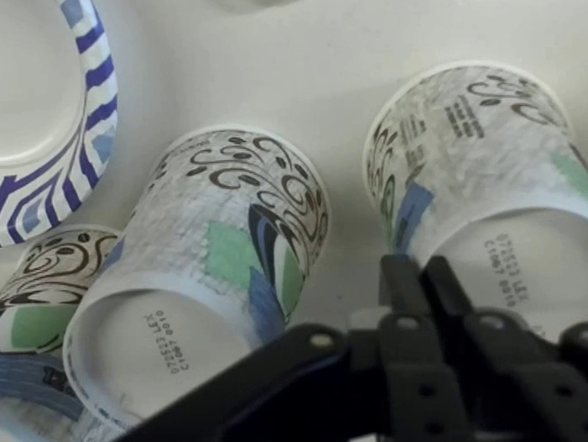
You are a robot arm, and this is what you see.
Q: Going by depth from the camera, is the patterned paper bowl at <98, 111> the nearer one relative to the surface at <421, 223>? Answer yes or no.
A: no
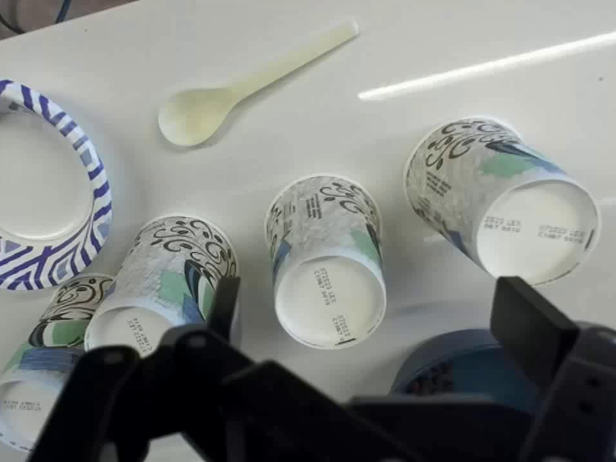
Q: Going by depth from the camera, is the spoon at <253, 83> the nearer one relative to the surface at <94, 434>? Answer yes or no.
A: no
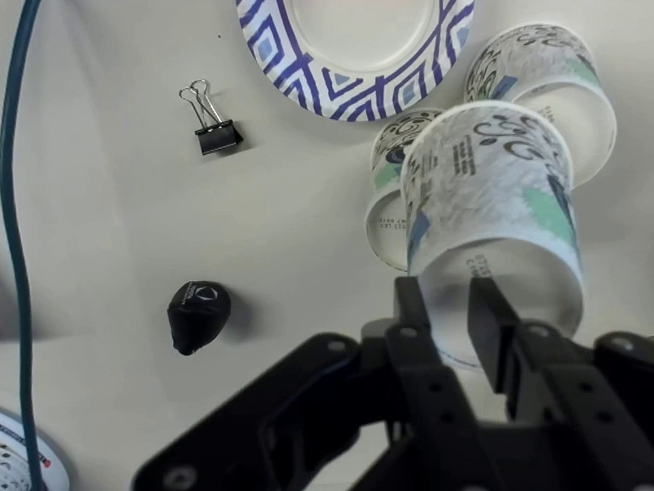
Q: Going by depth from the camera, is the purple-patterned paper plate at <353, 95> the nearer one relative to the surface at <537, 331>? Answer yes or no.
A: no
